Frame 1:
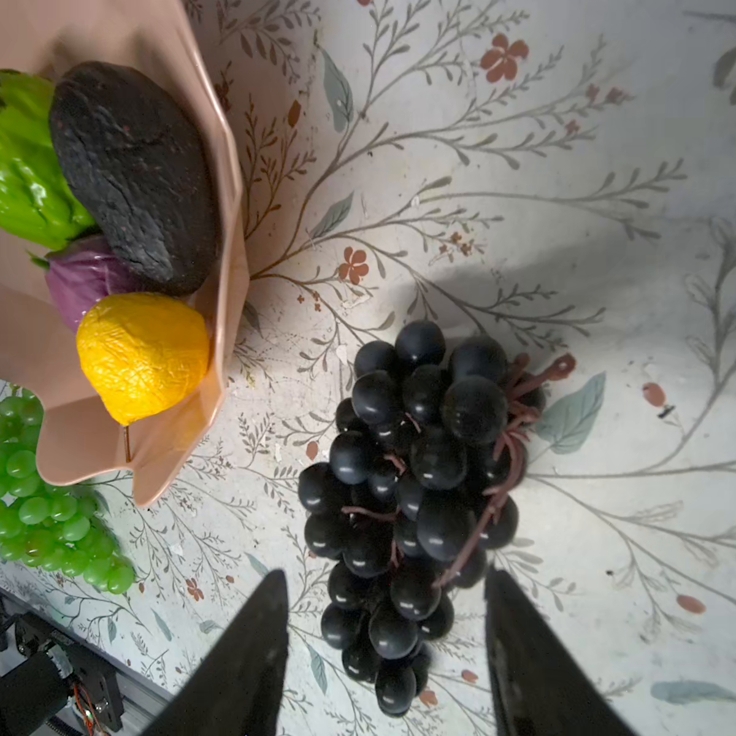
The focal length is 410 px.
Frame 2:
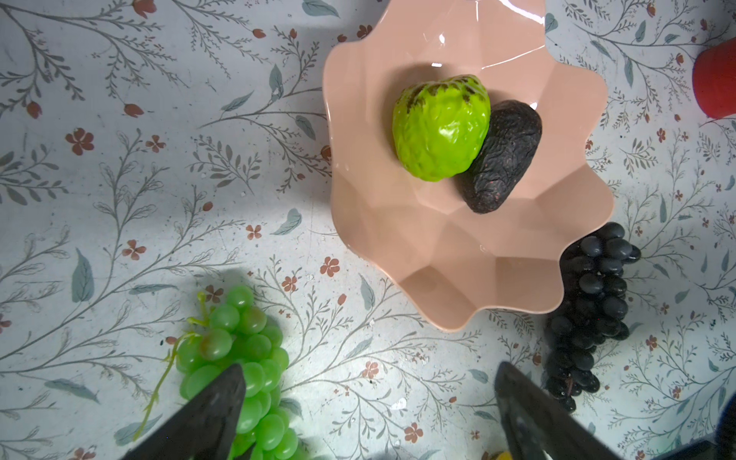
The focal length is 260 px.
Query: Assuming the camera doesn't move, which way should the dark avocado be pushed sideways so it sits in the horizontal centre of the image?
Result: left
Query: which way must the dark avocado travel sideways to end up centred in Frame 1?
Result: right
